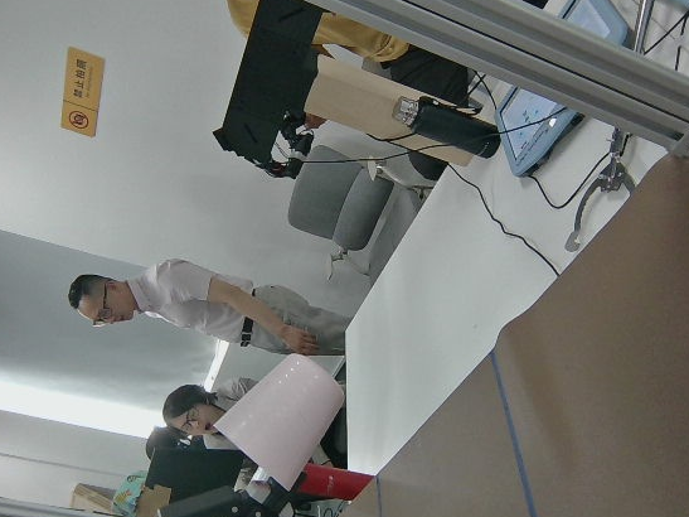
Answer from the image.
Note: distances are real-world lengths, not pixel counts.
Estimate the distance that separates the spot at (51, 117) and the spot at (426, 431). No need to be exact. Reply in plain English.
About 2405 mm, straight-line.

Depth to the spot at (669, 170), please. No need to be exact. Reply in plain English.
Roughly 613 mm from the viewpoint.

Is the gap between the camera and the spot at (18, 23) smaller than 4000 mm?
Yes.

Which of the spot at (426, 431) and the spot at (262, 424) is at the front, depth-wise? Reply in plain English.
The spot at (262, 424) is closer to the camera.

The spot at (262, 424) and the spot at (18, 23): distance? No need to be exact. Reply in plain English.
My estimate is 2546 mm.

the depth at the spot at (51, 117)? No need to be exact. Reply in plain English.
Close to 2626 mm.

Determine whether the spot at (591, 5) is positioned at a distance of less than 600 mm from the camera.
No.

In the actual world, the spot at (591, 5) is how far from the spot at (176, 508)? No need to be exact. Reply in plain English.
About 964 mm, straight-line.

